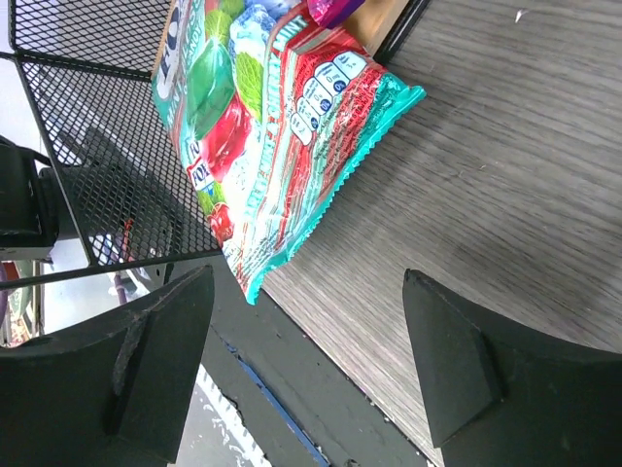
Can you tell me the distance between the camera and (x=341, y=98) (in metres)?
0.12

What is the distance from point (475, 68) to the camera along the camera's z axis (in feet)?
0.44

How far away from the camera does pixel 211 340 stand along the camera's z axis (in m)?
0.28

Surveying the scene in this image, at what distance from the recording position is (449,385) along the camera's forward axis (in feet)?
0.32

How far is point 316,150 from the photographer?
0.14m

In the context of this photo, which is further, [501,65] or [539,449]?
[501,65]

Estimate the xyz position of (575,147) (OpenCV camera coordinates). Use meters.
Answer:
(0.082, -0.027, 0.117)

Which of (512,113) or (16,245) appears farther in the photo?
(16,245)

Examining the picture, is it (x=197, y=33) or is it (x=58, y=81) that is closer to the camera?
(x=197, y=33)

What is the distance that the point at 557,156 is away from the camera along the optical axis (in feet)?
0.40

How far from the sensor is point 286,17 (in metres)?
0.13

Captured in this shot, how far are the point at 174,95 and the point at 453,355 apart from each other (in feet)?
0.61

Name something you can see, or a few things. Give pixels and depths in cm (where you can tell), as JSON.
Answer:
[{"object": "shelf", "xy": [97, 127]}, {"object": "teal bag", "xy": [282, 136], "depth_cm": 15.0}]

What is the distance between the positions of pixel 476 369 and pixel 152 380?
76mm

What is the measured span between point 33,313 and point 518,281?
33.21 inches

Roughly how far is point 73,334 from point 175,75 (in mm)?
158

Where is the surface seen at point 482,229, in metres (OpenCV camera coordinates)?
(0.063, -0.001, 0.141)

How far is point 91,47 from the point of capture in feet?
0.78
